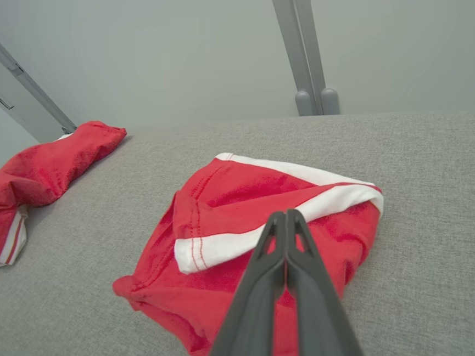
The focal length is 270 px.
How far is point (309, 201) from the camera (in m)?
0.184
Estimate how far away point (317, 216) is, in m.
0.180
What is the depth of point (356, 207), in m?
0.189
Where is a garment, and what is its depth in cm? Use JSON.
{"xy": [32, 180], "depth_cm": 38.9}
